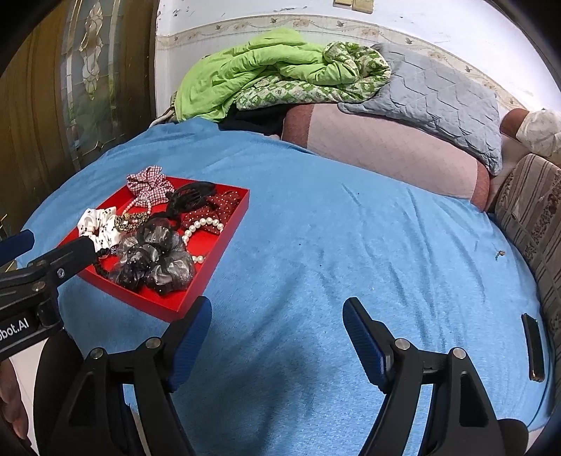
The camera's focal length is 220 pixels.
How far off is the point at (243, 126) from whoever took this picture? 27.2 inches
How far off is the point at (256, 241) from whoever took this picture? 11.8 inches
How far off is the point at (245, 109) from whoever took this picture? 26.4 inches
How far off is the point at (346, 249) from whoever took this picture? 12.1 inches
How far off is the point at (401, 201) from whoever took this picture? 17.8 inches
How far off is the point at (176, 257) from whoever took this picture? 8.4 inches
